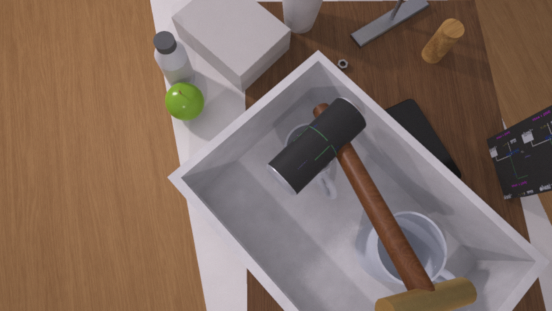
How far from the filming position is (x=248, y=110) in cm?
44.5

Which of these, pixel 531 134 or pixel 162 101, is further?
pixel 162 101

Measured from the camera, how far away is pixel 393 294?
1.636ft

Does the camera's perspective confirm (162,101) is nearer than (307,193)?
No

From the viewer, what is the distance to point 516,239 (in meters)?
0.409

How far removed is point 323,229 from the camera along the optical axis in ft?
1.710

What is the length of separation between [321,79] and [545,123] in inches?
11.71

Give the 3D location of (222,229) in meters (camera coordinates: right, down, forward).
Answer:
(-0.062, 0.086, 0.403)

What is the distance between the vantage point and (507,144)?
0.525m

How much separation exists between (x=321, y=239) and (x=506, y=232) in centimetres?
23.3

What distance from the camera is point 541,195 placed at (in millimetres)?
1223

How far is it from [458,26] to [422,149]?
0.243 m

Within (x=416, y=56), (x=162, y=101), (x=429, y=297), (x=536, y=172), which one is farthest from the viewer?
(x=162, y=101)

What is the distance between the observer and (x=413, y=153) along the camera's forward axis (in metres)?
0.446

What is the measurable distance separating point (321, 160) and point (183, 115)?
23.5 cm

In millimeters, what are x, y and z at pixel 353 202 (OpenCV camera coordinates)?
(120, 73, 534)

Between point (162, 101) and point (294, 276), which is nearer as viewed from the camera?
point (294, 276)

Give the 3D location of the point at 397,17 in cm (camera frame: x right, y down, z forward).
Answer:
(21.8, -24.6, 62.0)

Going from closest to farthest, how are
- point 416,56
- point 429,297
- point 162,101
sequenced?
point 429,297 < point 416,56 < point 162,101

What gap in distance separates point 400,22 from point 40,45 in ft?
4.415

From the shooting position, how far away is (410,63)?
0.608 meters

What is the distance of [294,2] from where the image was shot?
534mm

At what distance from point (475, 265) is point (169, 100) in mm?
513
